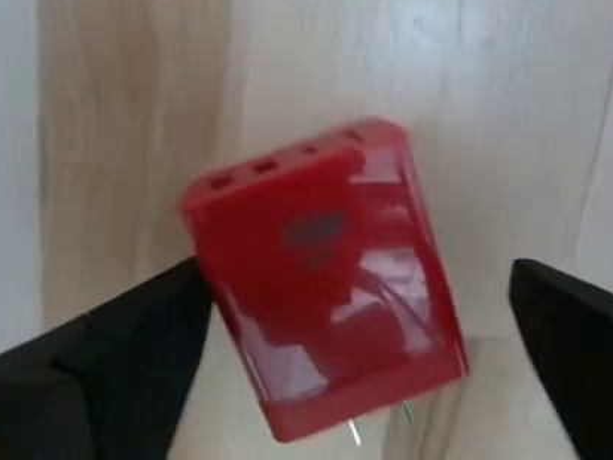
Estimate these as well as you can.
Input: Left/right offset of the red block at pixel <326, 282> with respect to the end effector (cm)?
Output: left 0.9 centimeters
